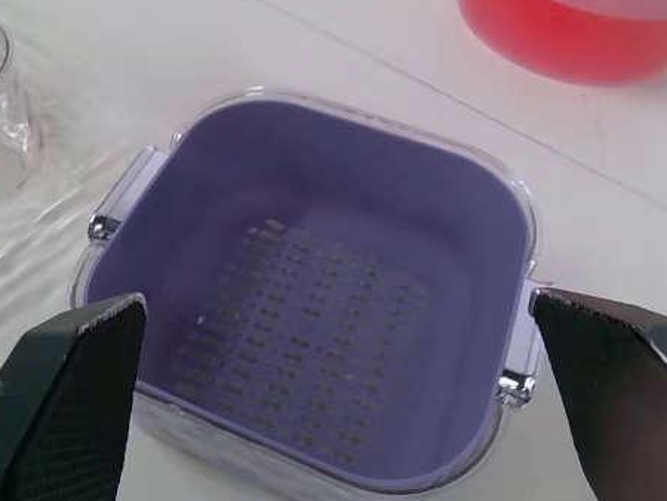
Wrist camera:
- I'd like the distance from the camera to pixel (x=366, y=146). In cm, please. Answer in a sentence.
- It's about 24.2 cm away.
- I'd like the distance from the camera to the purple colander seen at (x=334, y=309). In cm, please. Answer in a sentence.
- It's about 26.4 cm away.
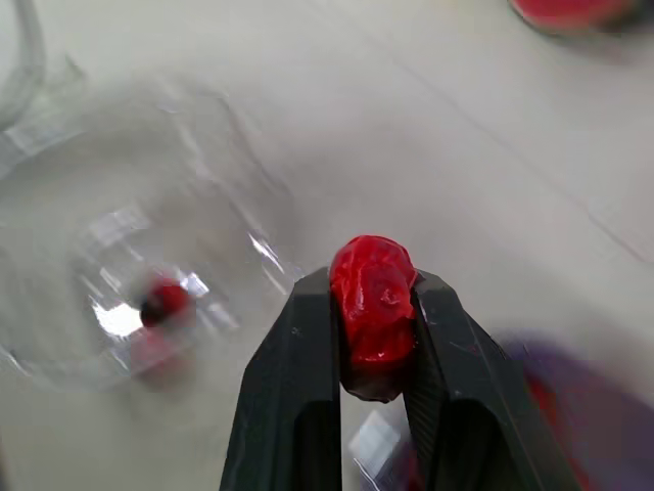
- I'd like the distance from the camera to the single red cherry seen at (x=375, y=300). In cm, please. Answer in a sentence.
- It's about 7.2 cm away.
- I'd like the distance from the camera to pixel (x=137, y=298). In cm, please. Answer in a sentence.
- It's about 26.0 cm away.
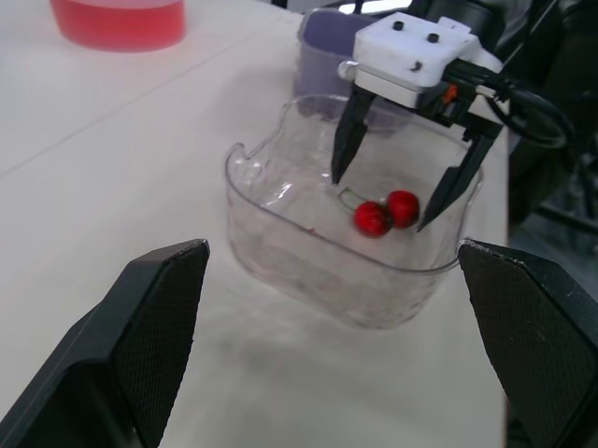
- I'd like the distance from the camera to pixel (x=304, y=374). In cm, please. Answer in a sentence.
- It's about 20.8 cm away.
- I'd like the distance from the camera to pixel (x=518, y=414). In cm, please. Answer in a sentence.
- It's about 7.3 cm away.
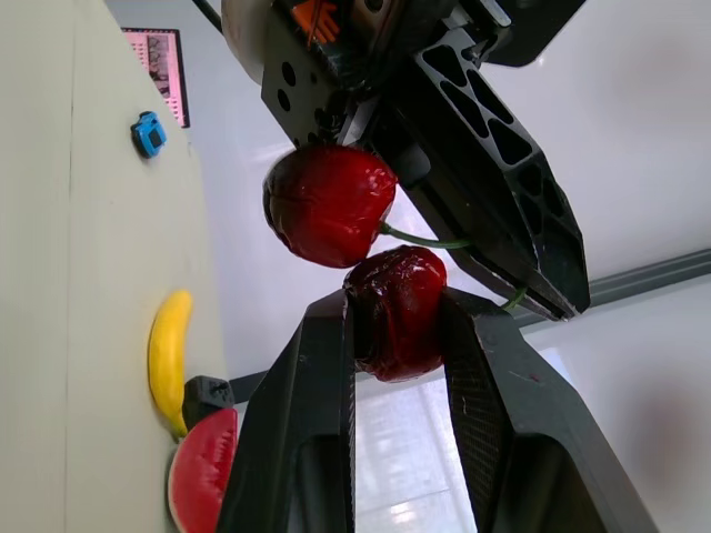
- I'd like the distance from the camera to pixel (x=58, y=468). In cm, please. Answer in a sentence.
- It's about 27.6 cm away.
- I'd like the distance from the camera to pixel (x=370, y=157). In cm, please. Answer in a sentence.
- It's about 9.6 cm away.
